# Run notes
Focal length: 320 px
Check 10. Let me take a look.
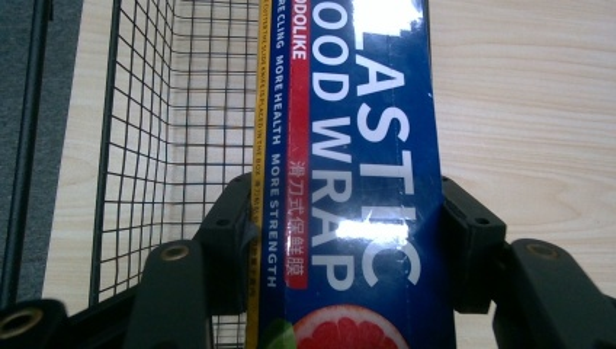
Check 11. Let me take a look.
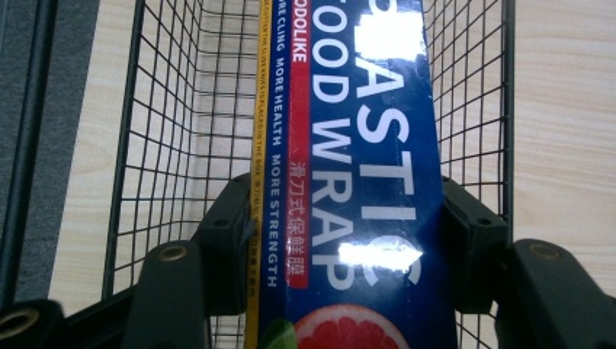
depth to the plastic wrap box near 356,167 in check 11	82 mm.
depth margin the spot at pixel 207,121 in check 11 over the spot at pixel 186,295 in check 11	140 mm.
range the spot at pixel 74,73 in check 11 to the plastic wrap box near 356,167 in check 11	1000 mm.
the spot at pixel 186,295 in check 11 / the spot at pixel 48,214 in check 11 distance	989 mm.
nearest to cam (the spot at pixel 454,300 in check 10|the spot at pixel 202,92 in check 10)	The spot at pixel 454,300 in check 10.
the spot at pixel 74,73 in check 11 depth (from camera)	818 mm.
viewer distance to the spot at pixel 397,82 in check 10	89 mm.
